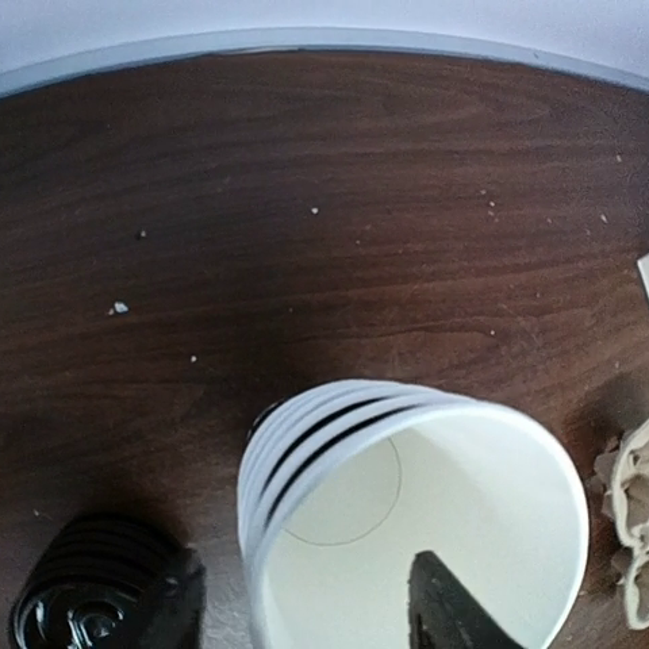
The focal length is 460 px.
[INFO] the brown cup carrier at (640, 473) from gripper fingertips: 16.1 inches.
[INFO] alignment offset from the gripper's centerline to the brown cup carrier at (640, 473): Right 12.5 inches and down 6.7 inches.
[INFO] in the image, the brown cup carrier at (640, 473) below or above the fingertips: Above.
